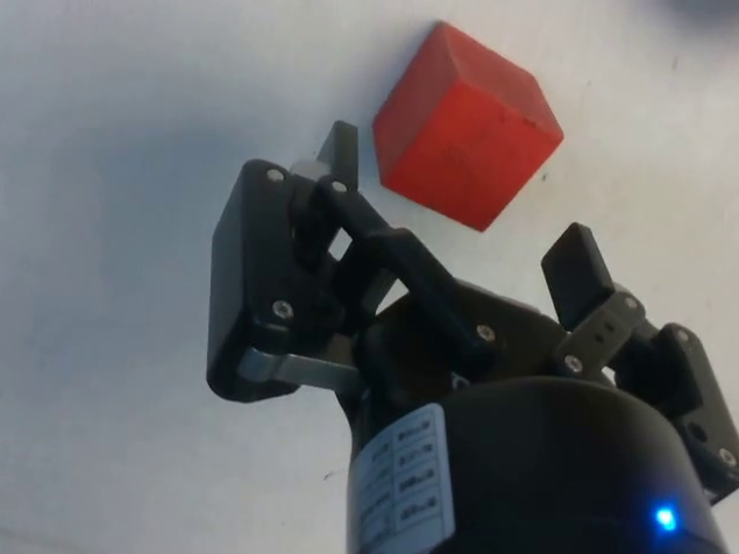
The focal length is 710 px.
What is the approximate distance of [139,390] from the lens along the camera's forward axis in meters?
0.404

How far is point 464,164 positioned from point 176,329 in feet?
0.633

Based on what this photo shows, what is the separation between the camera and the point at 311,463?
1.509 ft

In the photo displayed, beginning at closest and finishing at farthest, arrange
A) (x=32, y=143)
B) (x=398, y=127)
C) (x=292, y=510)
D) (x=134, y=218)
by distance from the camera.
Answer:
(x=398, y=127) < (x=32, y=143) < (x=134, y=218) < (x=292, y=510)

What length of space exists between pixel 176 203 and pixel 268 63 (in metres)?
0.080

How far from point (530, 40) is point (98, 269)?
0.224m

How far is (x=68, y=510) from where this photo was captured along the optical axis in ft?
1.563

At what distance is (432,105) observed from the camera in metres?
0.247

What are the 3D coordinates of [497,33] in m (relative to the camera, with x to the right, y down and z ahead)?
(0.050, -0.096, 0.282)

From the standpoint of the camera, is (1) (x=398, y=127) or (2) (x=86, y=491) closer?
(1) (x=398, y=127)

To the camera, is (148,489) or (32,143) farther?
(148,489)

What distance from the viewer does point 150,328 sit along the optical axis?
0.374m

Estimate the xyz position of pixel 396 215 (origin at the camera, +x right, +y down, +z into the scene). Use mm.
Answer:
(13, -29, 335)

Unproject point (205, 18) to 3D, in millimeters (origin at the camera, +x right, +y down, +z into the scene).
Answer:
(-62, -98, 272)

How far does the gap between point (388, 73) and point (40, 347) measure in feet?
0.771

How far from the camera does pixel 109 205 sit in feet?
1.059

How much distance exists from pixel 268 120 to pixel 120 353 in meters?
0.164

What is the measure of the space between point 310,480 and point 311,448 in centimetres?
3.4

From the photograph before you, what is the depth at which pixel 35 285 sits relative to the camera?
0.351 metres

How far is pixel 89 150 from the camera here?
0.305 m

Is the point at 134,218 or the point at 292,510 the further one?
the point at 292,510

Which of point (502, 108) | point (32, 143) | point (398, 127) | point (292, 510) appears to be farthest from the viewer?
point (292, 510)

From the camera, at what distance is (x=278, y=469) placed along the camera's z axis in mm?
461
